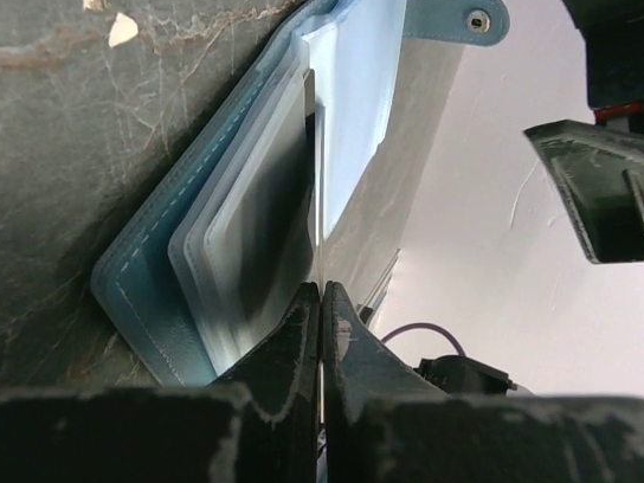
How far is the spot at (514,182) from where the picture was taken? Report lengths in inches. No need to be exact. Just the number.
27
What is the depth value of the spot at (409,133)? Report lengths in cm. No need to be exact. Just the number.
41
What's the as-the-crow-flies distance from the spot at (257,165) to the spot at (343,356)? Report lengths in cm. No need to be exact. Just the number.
4
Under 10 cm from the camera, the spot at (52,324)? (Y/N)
Y
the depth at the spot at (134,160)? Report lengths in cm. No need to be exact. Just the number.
9
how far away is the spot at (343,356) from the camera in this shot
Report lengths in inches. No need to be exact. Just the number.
4
